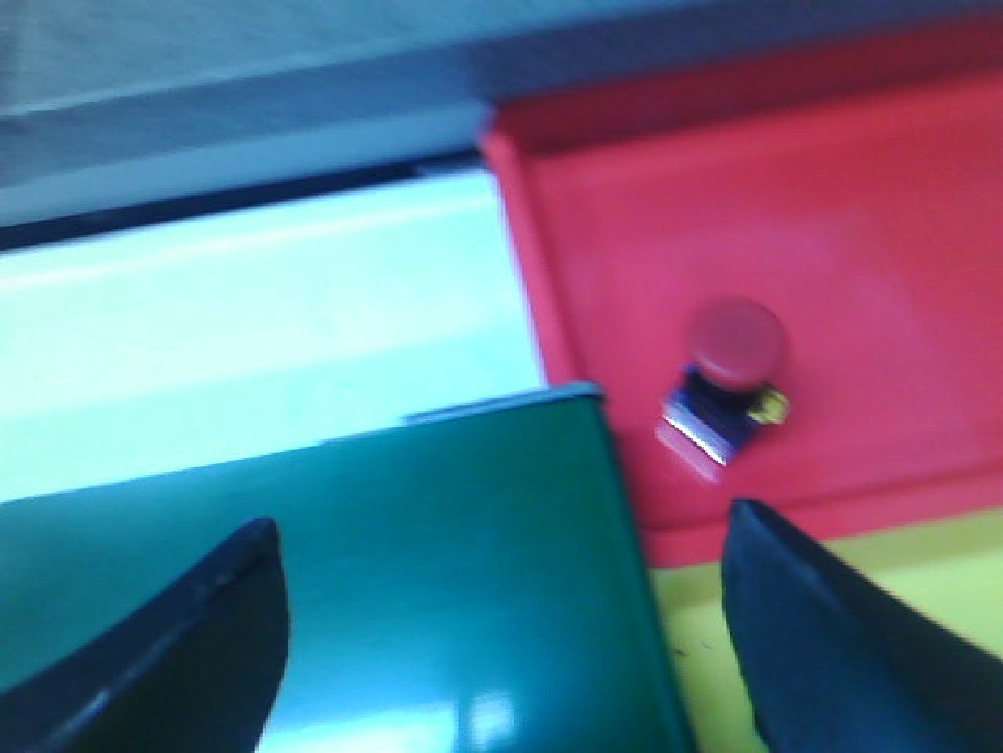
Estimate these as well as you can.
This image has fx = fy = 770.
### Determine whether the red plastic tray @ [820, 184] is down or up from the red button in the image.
up

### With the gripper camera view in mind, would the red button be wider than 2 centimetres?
yes

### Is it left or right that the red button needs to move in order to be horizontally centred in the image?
left

